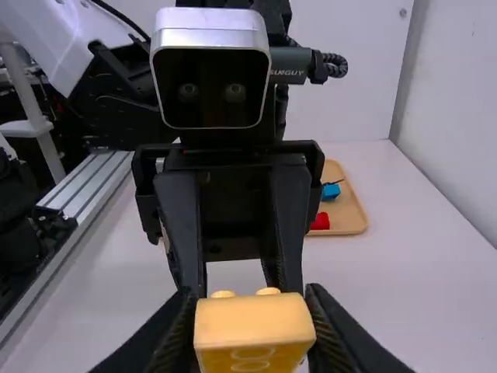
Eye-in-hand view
how far is the yellow block located at <262, 332> away from the gripper tips
Answer in centimetres. Tell me briefly.
The yellow block located at <262, 332> is located 1.6 cm from the end effector's fingertips.

